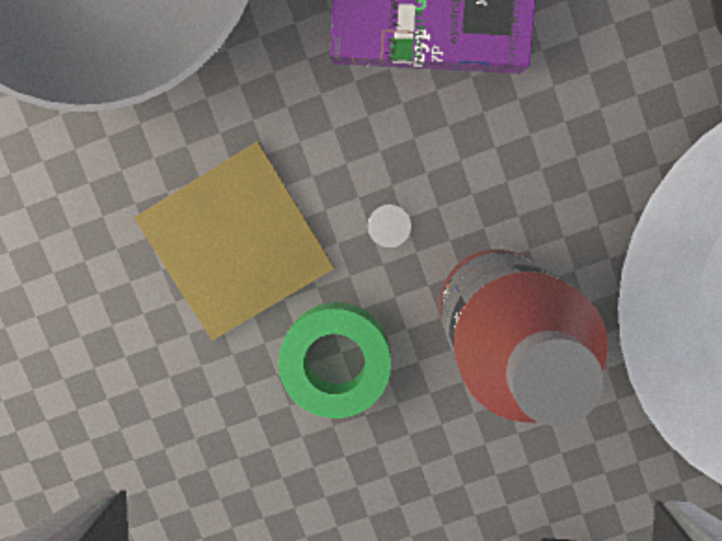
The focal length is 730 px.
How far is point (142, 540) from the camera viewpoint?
0.409 metres

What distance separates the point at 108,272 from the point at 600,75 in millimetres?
274

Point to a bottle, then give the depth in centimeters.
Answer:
[523, 339], 25.7 centimeters

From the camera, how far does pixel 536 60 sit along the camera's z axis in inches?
14.40

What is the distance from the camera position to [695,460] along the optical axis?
0.370 meters

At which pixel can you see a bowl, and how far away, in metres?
(88, 30), 0.366 metres

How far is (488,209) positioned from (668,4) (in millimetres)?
132

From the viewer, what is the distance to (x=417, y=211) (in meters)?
0.378

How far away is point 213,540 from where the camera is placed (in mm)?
408

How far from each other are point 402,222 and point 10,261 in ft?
0.691

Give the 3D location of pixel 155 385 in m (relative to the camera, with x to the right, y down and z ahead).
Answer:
(-0.112, 0.063, 0.396)

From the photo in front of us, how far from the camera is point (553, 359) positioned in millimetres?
241

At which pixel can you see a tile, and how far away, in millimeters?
(235, 240), 379 millimeters

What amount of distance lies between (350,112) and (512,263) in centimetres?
11.7

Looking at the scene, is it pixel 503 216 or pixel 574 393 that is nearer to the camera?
pixel 574 393

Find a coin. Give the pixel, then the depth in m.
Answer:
[389,225], 0.378 m

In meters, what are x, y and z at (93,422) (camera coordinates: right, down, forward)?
(-0.147, 0.084, 0.401)

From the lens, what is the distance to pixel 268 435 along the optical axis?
398 mm

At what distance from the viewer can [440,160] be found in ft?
1.228
